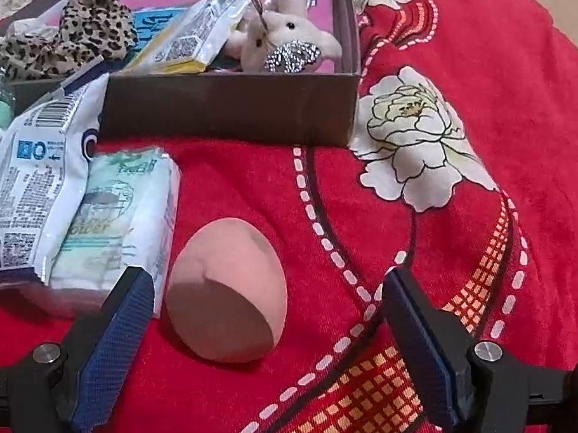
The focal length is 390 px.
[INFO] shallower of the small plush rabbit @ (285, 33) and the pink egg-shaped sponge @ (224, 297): pink egg-shaped sponge
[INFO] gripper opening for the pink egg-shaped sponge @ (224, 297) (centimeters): 4
